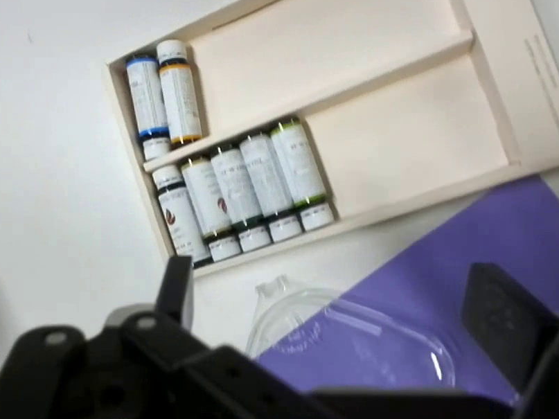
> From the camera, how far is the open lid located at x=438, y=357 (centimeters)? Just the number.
36.8
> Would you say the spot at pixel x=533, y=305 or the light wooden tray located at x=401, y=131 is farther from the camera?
light wooden tray located at x=401, y=131
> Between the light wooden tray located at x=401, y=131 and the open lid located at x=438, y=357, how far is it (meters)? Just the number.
0.162
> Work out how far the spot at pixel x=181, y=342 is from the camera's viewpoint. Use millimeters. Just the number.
106
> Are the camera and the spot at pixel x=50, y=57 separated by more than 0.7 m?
no
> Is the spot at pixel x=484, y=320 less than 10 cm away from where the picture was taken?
no
